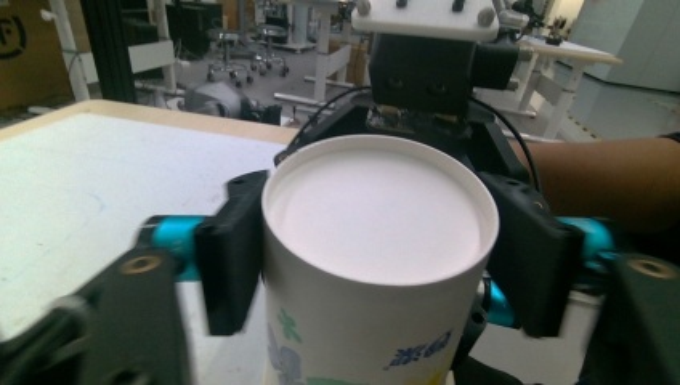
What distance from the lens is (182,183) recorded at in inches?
14.94

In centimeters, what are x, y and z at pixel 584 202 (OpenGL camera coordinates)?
(18.9, -0.8, -26.8)

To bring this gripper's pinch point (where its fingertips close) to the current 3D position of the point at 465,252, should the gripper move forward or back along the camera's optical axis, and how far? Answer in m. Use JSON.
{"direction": "back", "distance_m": 0.038}

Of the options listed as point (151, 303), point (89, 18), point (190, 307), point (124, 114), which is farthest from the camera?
point (89, 18)

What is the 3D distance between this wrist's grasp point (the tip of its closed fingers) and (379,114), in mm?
71

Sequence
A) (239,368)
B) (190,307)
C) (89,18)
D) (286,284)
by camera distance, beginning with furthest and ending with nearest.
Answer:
(89,18) → (190,307) → (239,368) → (286,284)

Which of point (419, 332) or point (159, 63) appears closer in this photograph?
point (419, 332)

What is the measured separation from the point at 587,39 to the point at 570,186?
228.47 inches

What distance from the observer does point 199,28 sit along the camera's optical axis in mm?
3722

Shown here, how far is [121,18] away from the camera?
1141 millimetres

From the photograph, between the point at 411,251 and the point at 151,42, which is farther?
the point at 151,42

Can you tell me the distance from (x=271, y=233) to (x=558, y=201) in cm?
26.4

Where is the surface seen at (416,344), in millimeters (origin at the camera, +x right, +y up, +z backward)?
(16, -32, -74)

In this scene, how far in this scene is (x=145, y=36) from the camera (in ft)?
7.424

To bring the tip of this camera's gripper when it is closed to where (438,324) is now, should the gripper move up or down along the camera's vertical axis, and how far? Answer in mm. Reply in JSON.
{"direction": "down", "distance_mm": 21}

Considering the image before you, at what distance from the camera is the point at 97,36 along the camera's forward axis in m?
1.118

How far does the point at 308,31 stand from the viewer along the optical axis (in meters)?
5.187

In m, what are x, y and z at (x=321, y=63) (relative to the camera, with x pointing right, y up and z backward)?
(-0.136, 0.936, -2.528)

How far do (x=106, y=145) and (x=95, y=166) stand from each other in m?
0.058

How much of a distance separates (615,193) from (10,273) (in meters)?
0.454

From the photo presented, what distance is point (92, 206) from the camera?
32.9 centimetres

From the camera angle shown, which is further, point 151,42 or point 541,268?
point 151,42

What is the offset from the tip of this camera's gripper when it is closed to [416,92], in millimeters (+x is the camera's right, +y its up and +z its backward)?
(23, 50, -36)

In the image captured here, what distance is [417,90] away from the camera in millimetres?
148

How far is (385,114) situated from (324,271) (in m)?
0.115

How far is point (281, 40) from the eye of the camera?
15.127 feet

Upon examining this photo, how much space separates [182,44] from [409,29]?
13.597 ft
